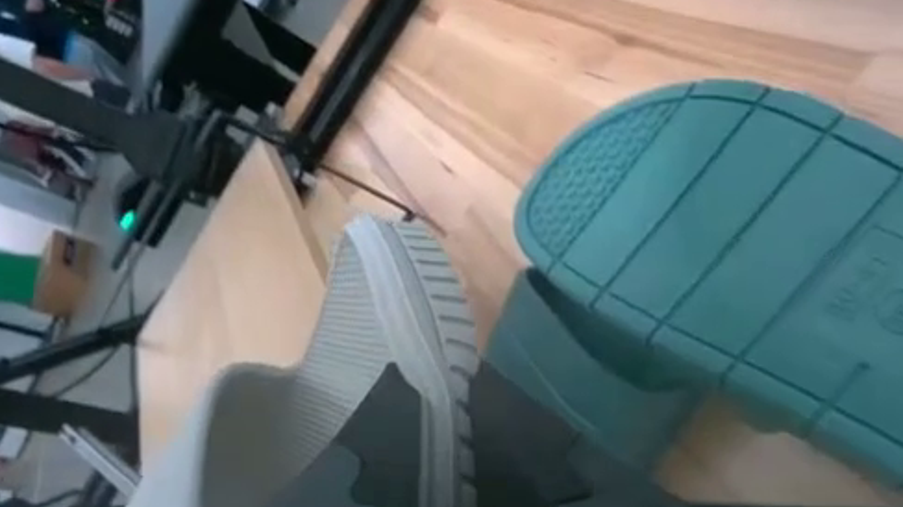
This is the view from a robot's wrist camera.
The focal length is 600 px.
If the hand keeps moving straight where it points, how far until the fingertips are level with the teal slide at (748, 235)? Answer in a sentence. The fingertips would draw level with the teal slide at (748, 235) after a forward move of 10.0 centimeters.
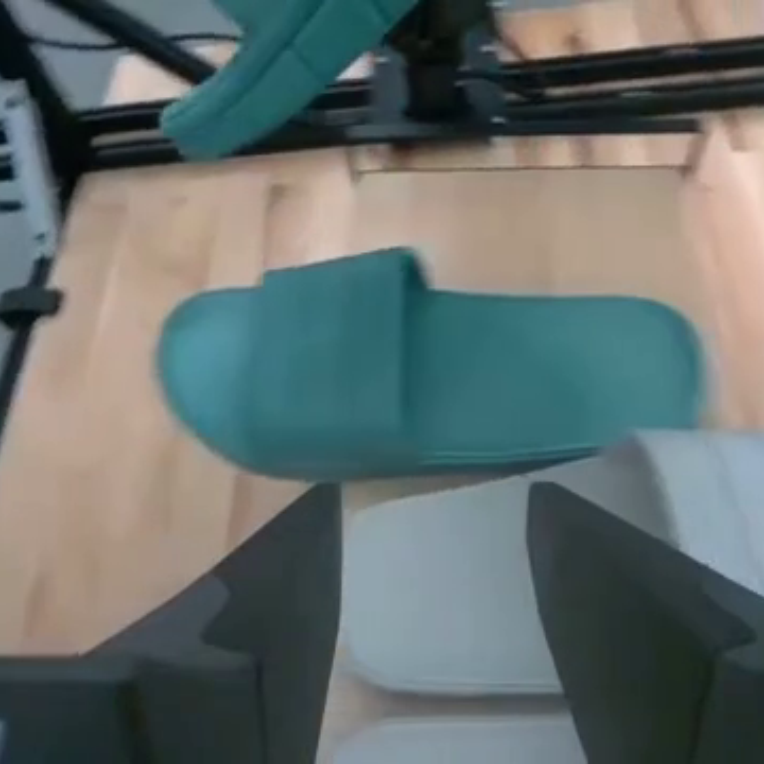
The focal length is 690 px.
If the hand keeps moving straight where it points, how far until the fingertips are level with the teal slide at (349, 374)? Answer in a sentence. The fingertips would draw level with the teal slide at (349, 374) after a forward move of 17.9 centimeters.
